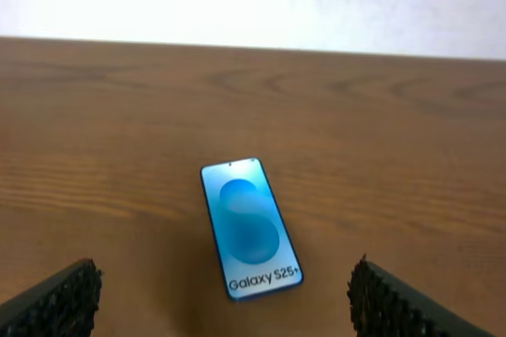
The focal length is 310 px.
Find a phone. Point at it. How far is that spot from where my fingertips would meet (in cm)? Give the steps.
Where the fingertips would meet: pixel (224, 276), depth ≈ 9.5 cm
Phone: pixel (261, 271), depth ≈ 29.0 cm
Ahead = object depth - fingertip depth = 29.0 - 9.5 = 19.5 cm
Right of the fingertips ≈ 3.3 cm
Down from the fingertips ≈ 6.3 cm
Total distance = sqrt(ahead^2 + right^2 + down^2) = sqrt(19.5^2 + 3.3^2 + 6.3^2) = 20.8 cm
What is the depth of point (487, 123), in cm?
43.4
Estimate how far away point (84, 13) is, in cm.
51.8
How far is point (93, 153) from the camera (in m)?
0.388
